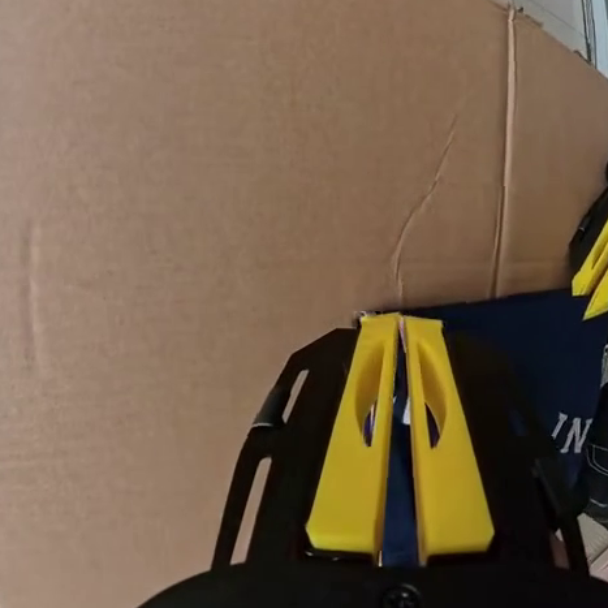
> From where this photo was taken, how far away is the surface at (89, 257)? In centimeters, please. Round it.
about 18 centimeters
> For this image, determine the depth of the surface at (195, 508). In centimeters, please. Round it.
about 23 centimeters
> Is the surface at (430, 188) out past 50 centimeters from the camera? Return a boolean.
false
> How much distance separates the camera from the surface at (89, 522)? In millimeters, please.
about 205 millimeters
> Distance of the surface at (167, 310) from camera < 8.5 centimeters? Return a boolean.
false
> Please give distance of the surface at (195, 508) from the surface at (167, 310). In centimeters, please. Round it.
about 13 centimeters
